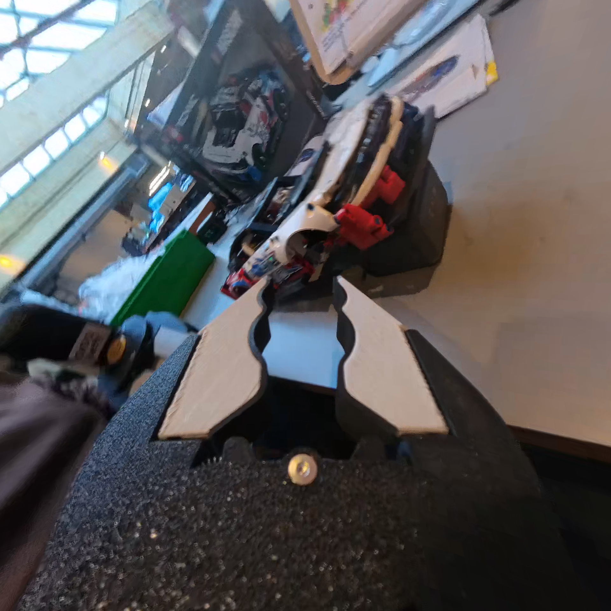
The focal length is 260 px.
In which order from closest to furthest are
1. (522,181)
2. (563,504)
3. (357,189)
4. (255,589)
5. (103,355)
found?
(255,589) → (563,504) → (357,189) → (522,181) → (103,355)

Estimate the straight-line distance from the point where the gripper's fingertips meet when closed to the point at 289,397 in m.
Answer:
0.125

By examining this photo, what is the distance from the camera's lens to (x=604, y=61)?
0.594 feet

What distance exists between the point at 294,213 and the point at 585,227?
17.0 cm

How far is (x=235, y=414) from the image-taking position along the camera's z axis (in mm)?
66

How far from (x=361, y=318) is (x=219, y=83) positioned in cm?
63.3

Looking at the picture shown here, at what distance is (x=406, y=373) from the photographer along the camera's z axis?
0.258ft

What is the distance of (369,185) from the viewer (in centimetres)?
14.4

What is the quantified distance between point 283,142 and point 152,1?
7.252 metres

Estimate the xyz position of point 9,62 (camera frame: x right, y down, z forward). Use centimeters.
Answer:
(-466.9, -382.2, 403.8)

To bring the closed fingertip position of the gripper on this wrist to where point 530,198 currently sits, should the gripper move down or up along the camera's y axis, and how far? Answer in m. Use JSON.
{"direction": "up", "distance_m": 0.056}

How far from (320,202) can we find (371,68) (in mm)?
695

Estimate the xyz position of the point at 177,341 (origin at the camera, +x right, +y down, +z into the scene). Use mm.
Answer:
(-113, 32, 225)

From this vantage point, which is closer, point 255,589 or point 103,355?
point 255,589

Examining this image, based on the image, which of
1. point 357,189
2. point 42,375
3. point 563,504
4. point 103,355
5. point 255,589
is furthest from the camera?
point 42,375

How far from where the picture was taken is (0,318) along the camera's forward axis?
0.605ft

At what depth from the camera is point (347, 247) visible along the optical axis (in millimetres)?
206

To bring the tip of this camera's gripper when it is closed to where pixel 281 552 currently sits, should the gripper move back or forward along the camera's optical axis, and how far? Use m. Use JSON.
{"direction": "back", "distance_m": 0.112}

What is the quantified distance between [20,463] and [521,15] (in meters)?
0.677

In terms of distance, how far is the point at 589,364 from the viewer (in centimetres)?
10.9

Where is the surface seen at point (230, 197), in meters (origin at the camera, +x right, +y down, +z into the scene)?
(-0.234, -0.338, 0.800)

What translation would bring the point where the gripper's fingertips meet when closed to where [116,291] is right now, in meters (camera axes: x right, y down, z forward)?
(-0.653, -0.033, 0.733)

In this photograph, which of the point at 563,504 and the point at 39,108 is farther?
the point at 39,108

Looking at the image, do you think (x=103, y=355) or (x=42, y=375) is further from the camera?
(x=42, y=375)

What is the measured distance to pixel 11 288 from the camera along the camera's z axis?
451.0cm

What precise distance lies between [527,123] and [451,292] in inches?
6.15

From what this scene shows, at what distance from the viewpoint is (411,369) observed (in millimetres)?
79
